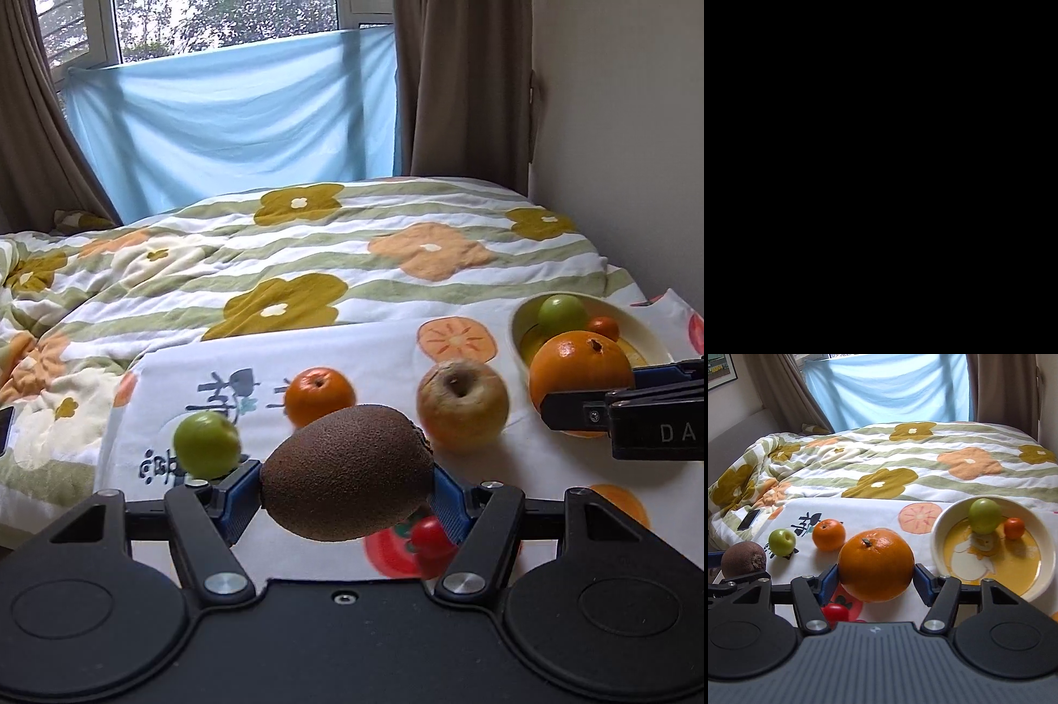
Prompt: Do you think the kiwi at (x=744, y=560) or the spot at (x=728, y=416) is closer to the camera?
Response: the kiwi at (x=744, y=560)

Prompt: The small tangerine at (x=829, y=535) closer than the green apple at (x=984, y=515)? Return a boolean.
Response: false

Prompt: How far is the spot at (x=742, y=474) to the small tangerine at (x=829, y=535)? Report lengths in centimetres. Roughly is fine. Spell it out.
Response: ninety-one centimetres

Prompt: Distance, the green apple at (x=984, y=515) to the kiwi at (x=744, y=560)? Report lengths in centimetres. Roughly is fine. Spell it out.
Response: thirty-one centimetres

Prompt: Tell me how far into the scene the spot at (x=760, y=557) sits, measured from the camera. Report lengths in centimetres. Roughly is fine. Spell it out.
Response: sixteen centimetres

